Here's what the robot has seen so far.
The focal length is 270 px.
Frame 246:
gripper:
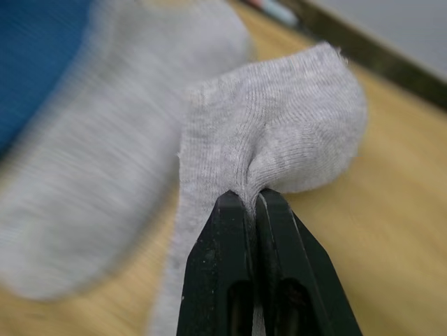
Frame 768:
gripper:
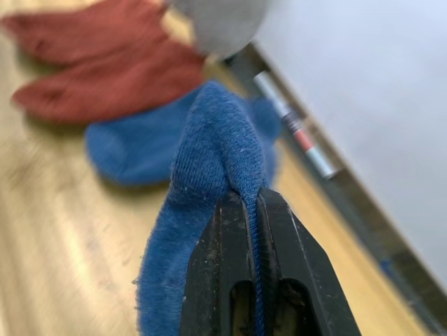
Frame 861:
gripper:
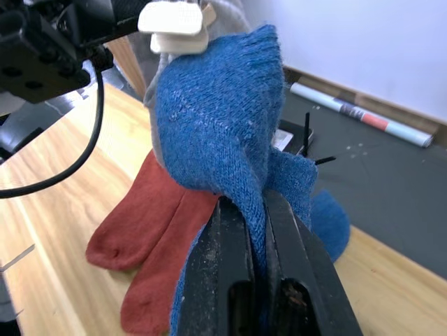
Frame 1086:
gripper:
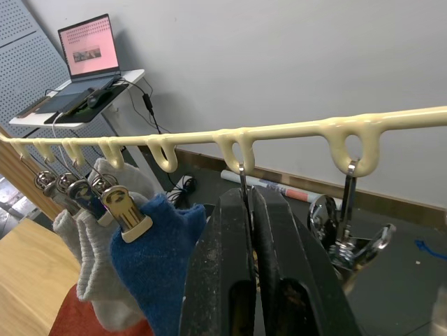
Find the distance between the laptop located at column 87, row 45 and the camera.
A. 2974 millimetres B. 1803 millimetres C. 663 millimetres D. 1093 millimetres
D
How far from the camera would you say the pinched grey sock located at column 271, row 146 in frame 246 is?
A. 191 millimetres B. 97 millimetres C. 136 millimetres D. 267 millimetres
B
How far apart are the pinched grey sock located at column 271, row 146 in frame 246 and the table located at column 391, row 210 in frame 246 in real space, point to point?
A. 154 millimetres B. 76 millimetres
B
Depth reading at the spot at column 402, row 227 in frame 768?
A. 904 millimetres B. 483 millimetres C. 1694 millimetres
A
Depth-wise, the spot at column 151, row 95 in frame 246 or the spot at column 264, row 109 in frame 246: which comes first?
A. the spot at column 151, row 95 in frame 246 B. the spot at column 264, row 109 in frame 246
B
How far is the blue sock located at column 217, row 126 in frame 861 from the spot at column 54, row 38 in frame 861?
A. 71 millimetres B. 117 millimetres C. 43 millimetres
A
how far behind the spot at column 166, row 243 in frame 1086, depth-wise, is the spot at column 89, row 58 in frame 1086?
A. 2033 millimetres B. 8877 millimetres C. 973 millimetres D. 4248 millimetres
C
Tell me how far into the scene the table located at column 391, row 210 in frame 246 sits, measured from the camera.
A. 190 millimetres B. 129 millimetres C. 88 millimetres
B
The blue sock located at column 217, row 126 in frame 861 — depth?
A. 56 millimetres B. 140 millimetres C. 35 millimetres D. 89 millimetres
D
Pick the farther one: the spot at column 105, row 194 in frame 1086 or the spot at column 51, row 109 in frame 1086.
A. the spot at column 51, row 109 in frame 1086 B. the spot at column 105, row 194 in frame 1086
A
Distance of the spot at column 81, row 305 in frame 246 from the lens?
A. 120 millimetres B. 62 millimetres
A
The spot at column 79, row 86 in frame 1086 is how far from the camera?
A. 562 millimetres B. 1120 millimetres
B
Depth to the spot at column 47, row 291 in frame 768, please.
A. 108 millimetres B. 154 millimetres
B
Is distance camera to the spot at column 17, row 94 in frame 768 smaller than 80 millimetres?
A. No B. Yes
A
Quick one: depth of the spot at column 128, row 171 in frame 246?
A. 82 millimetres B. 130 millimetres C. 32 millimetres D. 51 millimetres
B
